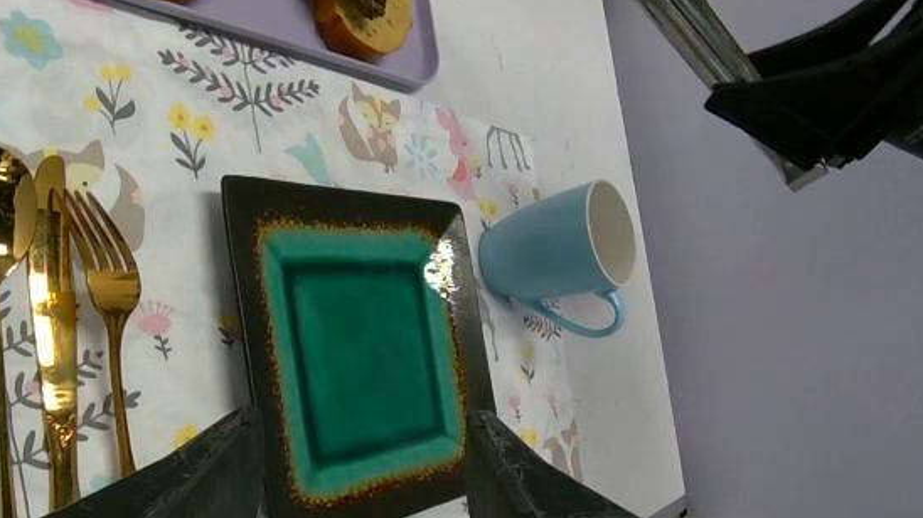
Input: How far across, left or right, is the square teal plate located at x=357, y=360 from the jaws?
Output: Left by 0.5 inches.
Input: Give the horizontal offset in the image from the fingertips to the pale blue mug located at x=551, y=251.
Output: Right by 5.0 inches.
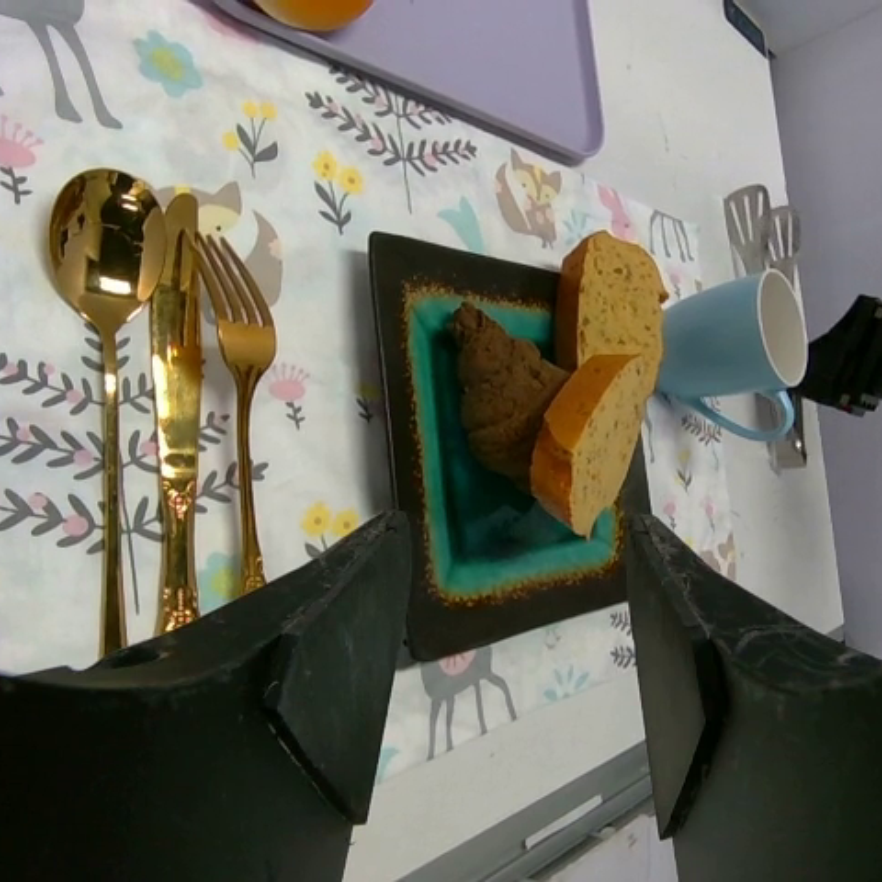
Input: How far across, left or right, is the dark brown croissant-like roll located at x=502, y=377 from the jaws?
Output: Left by 0.6 inches.
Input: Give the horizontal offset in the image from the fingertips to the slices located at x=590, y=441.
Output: Right by 1.1 inches.
